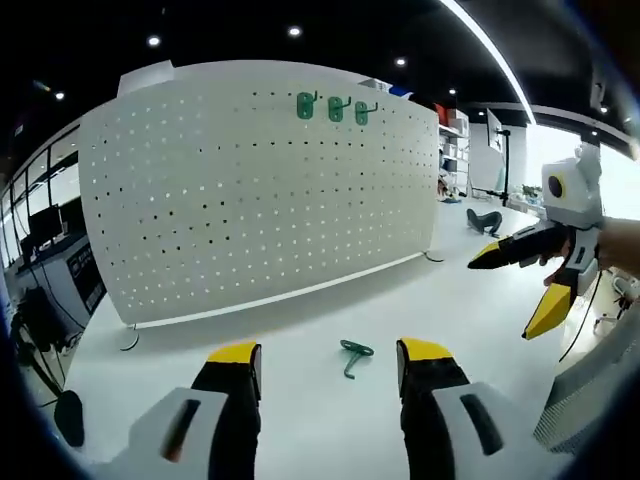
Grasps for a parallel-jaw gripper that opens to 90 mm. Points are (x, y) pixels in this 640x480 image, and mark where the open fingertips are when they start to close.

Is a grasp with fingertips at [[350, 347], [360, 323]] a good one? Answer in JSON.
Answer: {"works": false, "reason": "finger_hits_object"}

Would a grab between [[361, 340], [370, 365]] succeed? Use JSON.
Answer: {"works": true}

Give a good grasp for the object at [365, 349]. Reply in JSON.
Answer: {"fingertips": [[347, 363], [360, 340]]}

